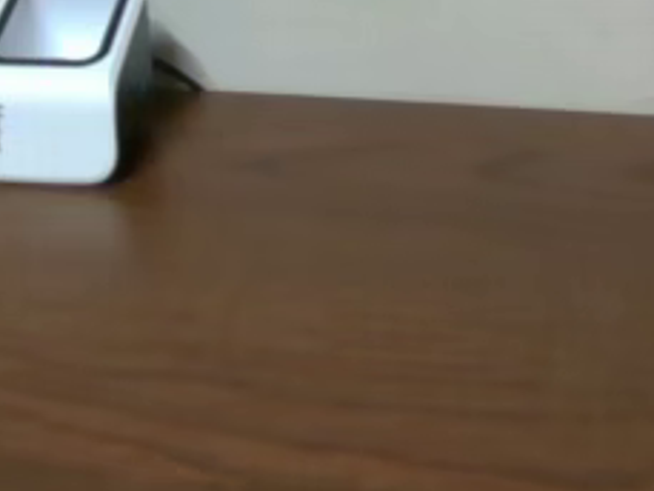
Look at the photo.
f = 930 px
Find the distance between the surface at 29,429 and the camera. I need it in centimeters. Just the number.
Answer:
35.1
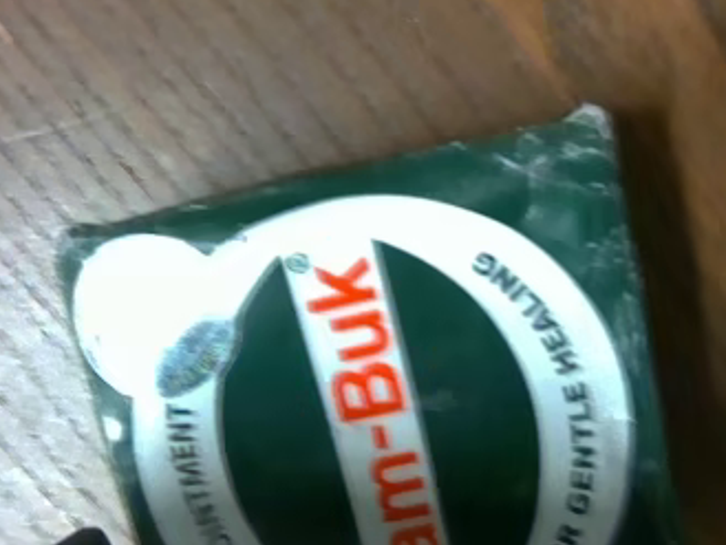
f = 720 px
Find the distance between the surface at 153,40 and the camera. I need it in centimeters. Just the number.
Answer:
10.2
